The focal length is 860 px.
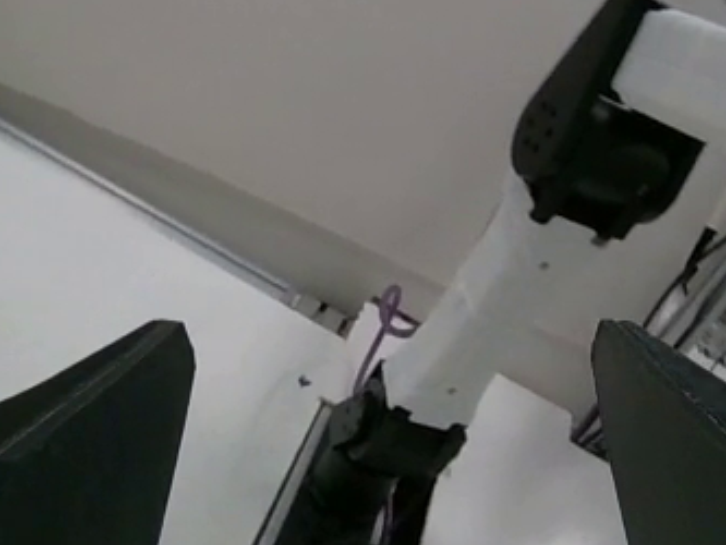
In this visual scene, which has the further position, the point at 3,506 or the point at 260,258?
the point at 260,258

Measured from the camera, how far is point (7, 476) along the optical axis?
0.088m

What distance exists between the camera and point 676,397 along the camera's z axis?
101 mm

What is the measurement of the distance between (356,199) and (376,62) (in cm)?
15.2

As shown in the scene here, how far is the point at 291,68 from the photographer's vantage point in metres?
0.915

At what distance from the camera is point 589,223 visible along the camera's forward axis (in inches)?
20.20

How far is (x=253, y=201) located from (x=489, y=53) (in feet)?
1.008

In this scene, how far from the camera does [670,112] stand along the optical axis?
1.352ft

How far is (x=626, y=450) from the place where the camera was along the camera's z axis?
4.90 inches

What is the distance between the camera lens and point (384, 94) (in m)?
0.910

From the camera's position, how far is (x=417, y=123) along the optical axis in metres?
0.915

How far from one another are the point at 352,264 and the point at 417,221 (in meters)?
0.091

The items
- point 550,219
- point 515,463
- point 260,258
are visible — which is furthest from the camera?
point 260,258

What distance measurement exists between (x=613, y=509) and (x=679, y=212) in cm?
32.1

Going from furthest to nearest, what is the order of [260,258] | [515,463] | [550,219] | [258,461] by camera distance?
[260,258]
[515,463]
[258,461]
[550,219]

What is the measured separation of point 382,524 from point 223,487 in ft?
0.452

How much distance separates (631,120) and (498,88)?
0.433 m

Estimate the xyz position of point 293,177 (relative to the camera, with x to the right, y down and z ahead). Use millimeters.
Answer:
(-76, -106, 952)

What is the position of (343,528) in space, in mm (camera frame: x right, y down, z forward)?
(-15, 205, 694)

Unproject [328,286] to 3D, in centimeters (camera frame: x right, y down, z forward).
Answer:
(-3.9, 1.6, 98.6)

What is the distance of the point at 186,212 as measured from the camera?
98.2 centimetres

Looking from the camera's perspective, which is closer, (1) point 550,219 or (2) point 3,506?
(2) point 3,506

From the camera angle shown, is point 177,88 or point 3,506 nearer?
point 3,506
